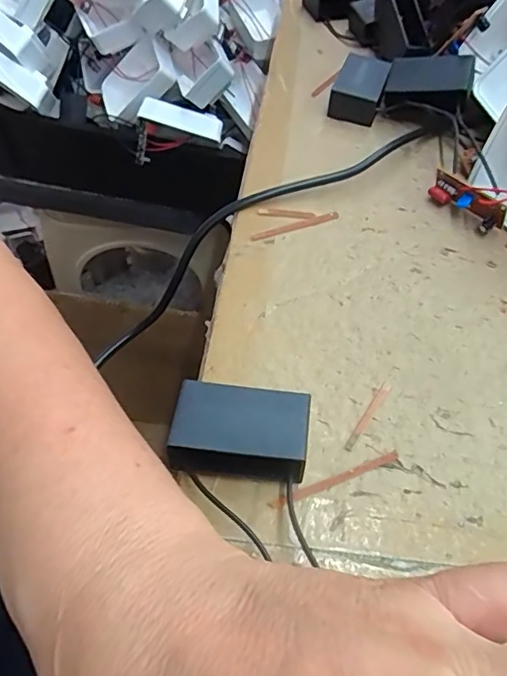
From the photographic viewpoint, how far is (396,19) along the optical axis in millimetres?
348

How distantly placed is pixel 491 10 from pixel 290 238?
18.5 centimetres

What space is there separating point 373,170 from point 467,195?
57mm

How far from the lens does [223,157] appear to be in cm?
59.6

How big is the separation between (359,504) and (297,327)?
8.1 centimetres

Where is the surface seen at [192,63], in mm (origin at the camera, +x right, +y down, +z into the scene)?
(-66, -301, 605)

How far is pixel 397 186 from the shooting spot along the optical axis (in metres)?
0.295

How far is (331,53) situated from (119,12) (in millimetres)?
312

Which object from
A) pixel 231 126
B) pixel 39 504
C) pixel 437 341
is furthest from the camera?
pixel 231 126

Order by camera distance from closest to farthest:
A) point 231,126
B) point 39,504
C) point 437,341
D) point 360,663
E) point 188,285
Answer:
point 360,663 → point 39,504 → point 437,341 → point 231,126 → point 188,285

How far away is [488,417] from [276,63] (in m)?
0.282

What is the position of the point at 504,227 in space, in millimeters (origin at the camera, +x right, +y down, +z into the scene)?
(130, -57, 270)

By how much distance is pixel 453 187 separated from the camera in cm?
27.8

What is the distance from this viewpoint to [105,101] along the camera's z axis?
2.097 feet

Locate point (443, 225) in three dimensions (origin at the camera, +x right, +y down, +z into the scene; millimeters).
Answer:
(100, -59, 276)

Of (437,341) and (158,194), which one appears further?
(158,194)

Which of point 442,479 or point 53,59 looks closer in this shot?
point 442,479

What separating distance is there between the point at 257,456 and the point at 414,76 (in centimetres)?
25.7

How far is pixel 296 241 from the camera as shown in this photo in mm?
267

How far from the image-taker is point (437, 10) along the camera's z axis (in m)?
0.355

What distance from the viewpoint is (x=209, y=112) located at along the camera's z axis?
59.5 cm

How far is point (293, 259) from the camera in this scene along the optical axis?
0.854ft
